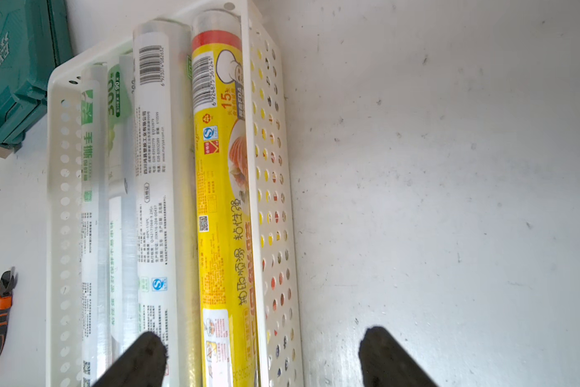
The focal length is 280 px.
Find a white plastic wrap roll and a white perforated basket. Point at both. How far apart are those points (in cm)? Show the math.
White plastic wrap roll: at (169, 299), depth ≈ 20.3 cm
White perforated basket: at (277, 314), depth ≈ 19.7 cm
Gap across the image ≈ 7.8 cm
Depth gap = 20.3 - 19.7 = 0.6 cm
Straight-line distance = sqrt(gap across the image^2 + depth gap^2) = sqrt(7.8^2 + 0.6^2) = 7.8 cm
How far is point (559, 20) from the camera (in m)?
0.176
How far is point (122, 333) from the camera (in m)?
0.236
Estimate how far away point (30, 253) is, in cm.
45.0
